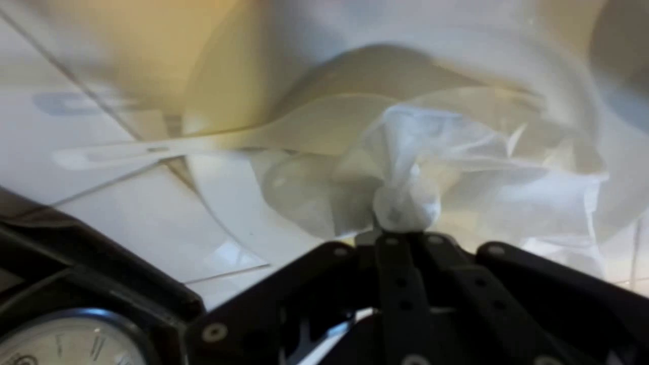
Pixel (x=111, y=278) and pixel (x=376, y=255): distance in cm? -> 20.7 cm
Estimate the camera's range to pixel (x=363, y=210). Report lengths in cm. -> 16.0 cm
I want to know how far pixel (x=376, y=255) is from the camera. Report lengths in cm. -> 11.7 cm
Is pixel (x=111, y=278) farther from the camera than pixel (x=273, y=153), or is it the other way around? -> pixel (x=111, y=278)
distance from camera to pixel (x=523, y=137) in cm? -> 15.7 cm
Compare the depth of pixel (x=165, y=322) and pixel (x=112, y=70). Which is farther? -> pixel (x=165, y=322)
